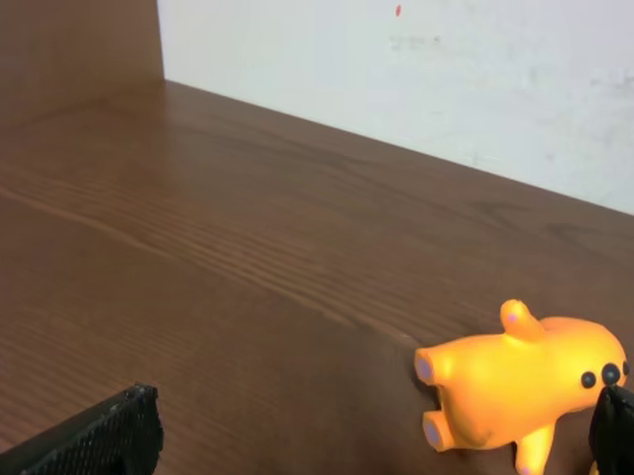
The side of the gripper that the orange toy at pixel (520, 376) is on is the right.
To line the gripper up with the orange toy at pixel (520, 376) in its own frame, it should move 8.2 cm right and 9.7 cm down.
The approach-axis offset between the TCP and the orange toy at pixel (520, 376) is 11.9 cm.
